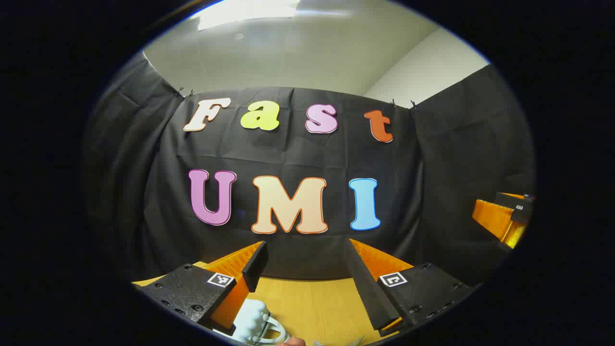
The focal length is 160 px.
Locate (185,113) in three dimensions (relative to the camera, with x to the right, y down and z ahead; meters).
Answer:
(-0.820, -0.474, 0.711)

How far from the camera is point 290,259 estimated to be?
648 millimetres

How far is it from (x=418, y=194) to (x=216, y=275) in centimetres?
90.8

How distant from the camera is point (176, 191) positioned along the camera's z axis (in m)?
0.633

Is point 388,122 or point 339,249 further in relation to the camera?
point 388,122

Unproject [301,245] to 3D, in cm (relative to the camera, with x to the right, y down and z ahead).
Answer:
(-2.7, 37.3, 65.6)

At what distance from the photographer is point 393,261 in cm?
9.1

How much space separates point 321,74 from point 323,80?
0.410ft

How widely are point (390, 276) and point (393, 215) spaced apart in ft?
2.477

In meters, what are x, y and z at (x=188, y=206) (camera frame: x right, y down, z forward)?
(-0.646, 0.191, 0.639)

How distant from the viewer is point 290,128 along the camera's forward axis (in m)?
0.796

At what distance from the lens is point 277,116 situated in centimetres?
79.7

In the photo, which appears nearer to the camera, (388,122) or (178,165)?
(178,165)

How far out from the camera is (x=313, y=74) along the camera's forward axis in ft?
5.672

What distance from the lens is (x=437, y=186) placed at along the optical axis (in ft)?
2.168

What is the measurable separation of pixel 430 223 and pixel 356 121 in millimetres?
791

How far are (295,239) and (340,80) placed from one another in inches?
90.63

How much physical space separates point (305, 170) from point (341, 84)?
200.2 cm

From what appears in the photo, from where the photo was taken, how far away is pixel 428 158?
732 mm

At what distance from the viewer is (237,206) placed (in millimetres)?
656
